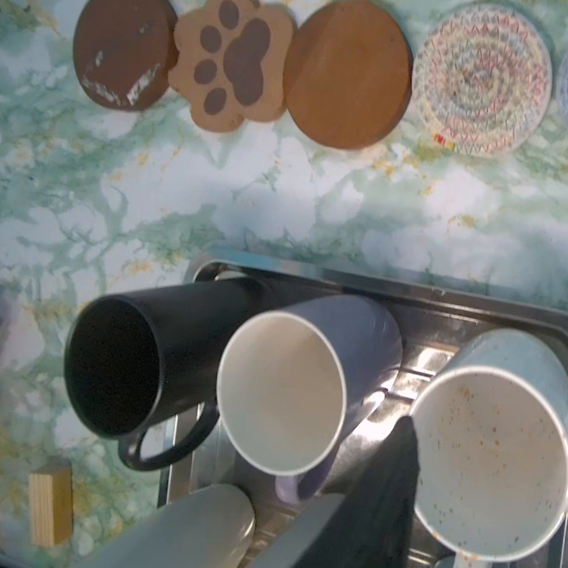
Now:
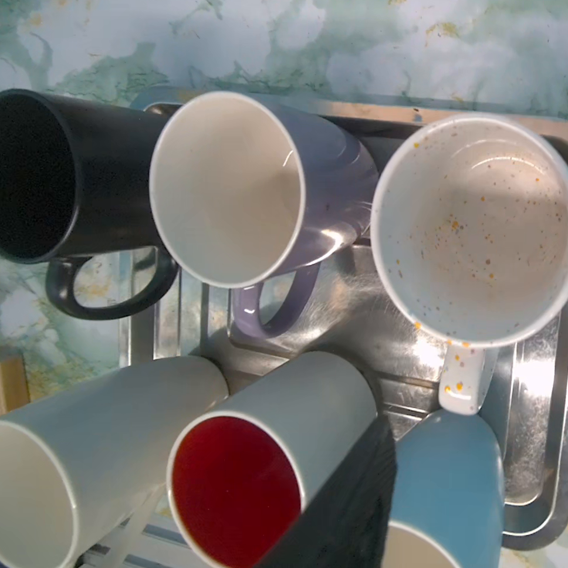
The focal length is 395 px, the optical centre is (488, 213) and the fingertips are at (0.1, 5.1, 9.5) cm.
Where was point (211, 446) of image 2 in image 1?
out of view
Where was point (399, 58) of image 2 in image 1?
[424, 241]
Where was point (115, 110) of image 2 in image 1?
[186, 291]
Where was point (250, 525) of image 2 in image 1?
out of view
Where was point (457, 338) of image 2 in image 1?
[467, 550]
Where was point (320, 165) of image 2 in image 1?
[355, 349]
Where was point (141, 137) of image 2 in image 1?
[205, 310]
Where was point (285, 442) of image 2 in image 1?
out of view
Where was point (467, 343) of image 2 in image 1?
[474, 555]
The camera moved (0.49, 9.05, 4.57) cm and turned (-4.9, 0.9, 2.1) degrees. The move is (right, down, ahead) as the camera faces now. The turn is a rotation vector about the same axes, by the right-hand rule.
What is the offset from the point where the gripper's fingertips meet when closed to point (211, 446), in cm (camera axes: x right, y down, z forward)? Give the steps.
Same point in image 1: out of view, so can't triangulate
Estimated depth: about 22.2 cm
Right of the camera: about -15.7 cm
Down from the camera: about 12.3 cm
Offset = (right, down, depth) - fingertips = (-15.7, 12.3, 22.2) - (0.1, 5.1, 9.5) = (-15.8, 7.2, 12.7) cm
Would closing now pinch that exact spot? no
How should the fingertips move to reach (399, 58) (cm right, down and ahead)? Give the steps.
Same point in image 1: (424, 241)
Lens distortion: small, but non-square pixels can throw off triangulation
Estimated depth: about 25.9 cm
Right of the camera: about -5.8 cm
Down from the camera: about -9.5 cm
Offset = (right, down, depth) - fingertips = (-5.8, -9.5, 25.9) - (0.1, 5.1, 9.5) = (-5.9, -14.6, 16.4) cm
Would closing now pinch that exact spot? no
